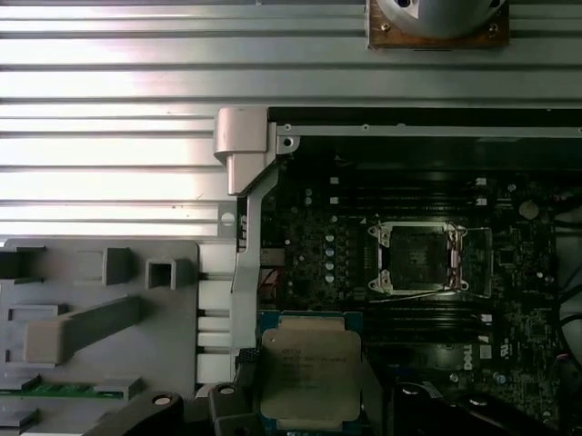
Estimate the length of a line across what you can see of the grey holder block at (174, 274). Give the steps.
Actual size: about 5.2 cm
Opposite edges: (145, 274), (193, 274)
Size in the image = 193 - 145 = 48 px
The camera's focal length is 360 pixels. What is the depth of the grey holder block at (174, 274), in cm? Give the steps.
Distance from the camera = focal length * actual size / size in the image = 360 * 5.2 / 48 = 39.0 cm
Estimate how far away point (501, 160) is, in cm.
33.1
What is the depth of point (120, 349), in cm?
38.7
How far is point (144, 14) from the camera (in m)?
0.420
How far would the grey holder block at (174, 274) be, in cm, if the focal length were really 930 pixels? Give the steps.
Distance from the camera = focal length * actual size / size in the image = 930 * 5.2 / 48 = 100.8 cm
